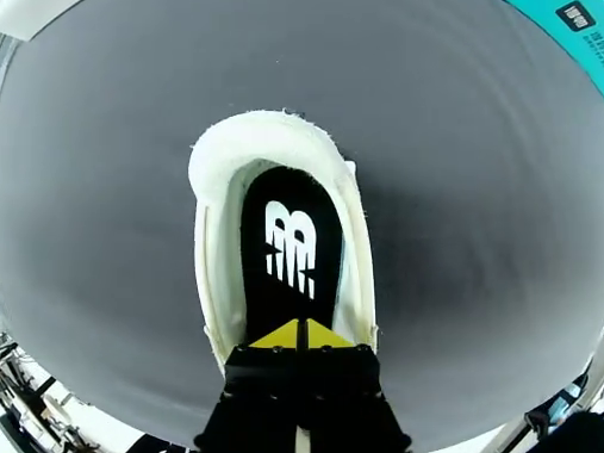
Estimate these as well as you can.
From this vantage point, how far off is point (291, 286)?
0.136 m from the camera.
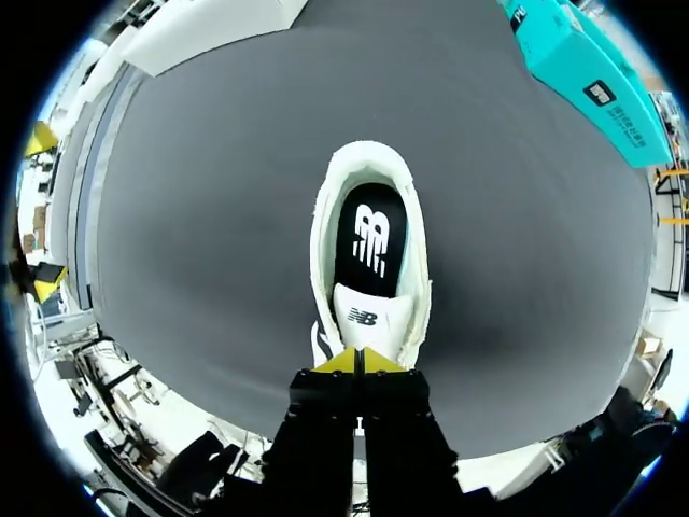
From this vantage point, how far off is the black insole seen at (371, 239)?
0.187 m from the camera.
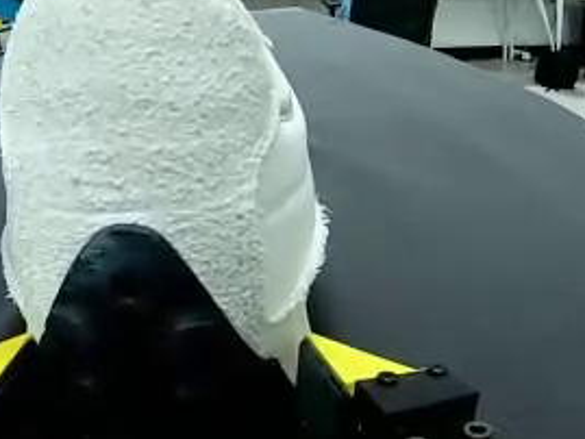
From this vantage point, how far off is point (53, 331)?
0.078 m from the camera.
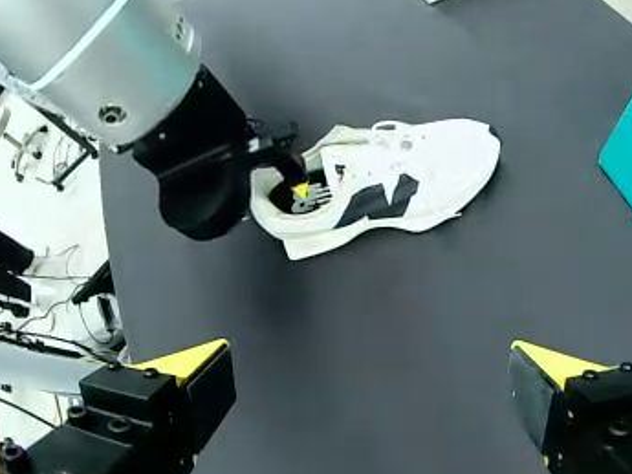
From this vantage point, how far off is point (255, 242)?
0.494 m from the camera.
